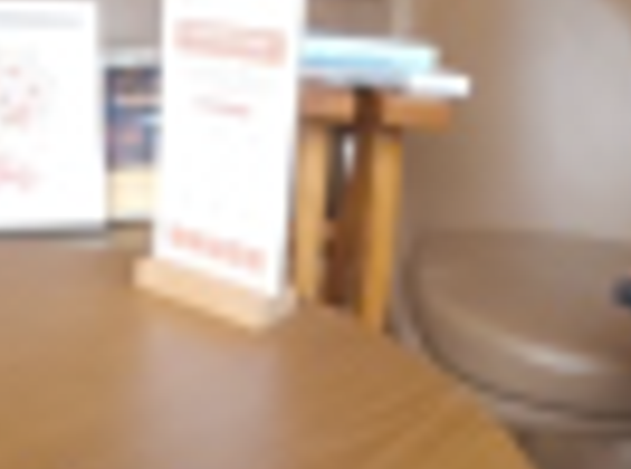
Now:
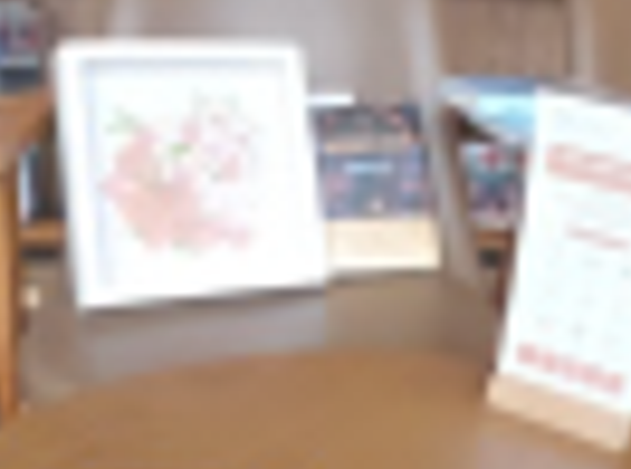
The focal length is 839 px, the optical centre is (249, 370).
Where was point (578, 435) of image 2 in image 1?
[213, 310]
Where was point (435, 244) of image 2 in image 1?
hidden
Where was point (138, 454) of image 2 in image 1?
out of view
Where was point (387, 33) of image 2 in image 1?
out of view
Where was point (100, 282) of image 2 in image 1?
out of view
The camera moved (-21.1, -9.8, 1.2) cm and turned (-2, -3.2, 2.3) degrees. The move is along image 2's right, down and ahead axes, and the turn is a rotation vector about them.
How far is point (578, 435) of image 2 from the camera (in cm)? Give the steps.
Match in image 1: (213, 310)
Lens distortion: too large to triangulate
Depth ≈ 53.2 cm
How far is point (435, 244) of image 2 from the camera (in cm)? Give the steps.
Match in image 1: hidden, so can't triangulate
Depth ≈ 100.0 cm
